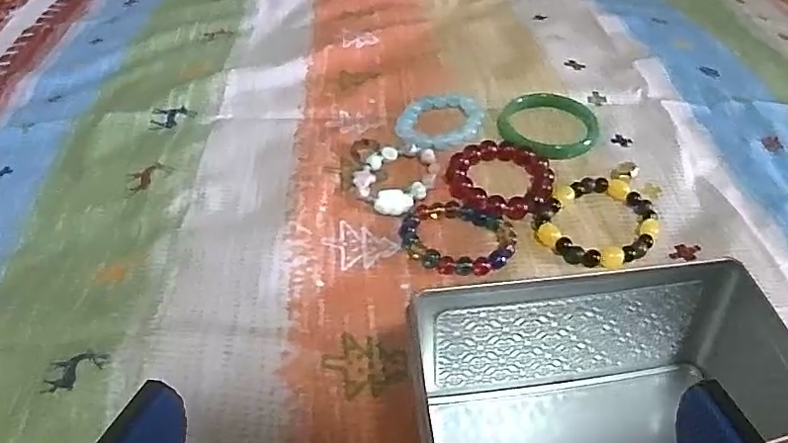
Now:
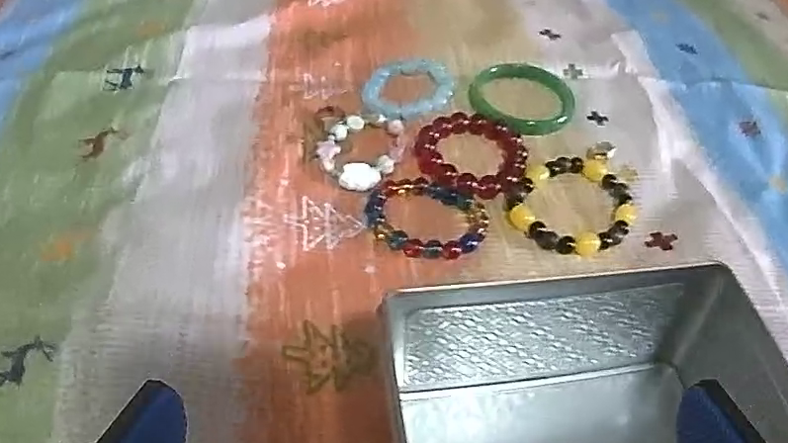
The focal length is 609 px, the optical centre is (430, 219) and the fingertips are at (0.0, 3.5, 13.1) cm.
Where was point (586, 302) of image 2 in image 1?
[606, 301]
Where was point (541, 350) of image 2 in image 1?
[566, 352]
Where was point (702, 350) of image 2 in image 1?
[722, 350]
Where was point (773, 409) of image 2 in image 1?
out of view
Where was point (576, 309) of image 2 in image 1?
[597, 308]
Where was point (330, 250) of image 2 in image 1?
[367, 270]
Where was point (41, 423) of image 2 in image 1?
[91, 427]
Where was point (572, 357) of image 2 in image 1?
[598, 359]
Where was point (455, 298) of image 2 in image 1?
[478, 298]
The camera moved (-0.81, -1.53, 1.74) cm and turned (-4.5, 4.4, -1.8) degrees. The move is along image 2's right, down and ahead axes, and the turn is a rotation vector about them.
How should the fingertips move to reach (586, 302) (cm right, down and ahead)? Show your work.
In image 1: (606, 301)
Lens distortion: small
With the camera's turn undone = (606, 301) rotated by (4.5, -4.4, 1.8) degrees = (553, 256)
Disparity in y = 256 − 302 = -46 px
Pixels from centre = 256 − 219 = 37 px
Depth = (focal length × move down − pixels from centre × move ahead) ÷ disparity = (609 × (-1.53) − 37 × 1.74) ÷ (-46) = (-931.77 − 64.38) ÷ (-46) = -996.15 ÷ (-46) = 21.7 cm
Right of the camera = (x − centre x) × depth ÷ focal length = (586 − 430) × 21.7 ÷ 609 = 5.6 cm
Down from the camera = (y − centre y) × depth ÷ focal length = (302 − 219) × 21.7 ÷ 609 = 3.0 cm
From the fingertips = (right, down, depth) − fingertips = (5.6, 3.0, 21.7) − (0.0, 3.5, 13.1) = (5.6, -0.5, 8.6) cm
Between the fingers? no
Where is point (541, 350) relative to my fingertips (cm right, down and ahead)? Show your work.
In image 1: (566, 352)
Lens distortion: small
With the camera's turn undone = (566, 352) rotated by (4.5, -4.4, 1.8) degrees = (513, 305)
Disparity in y = 305 − 350 = -45 px
Pixels from centre = 305 − 219 = 86 px
Depth = (focal length × move down − pixels from centre × move ahead) ÷ disparity = (609 × (-1.53) − 86 × 1.74) ÷ (-45) = (-931.77 − 149.64) ÷ (-45) = -1081.41 ÷ (-45) = 24.0 cm
Right of the camera ≈ 4.5 cm
Down from the camera ≈ 5.3 cm
From the fingertips = (right, down, depth) − fingertips = (4.5, 5.3, 24.0) − (0.0, 3.5, 13.1) = (4.5, 1.8, 10.9) cm
Between the fingers? no
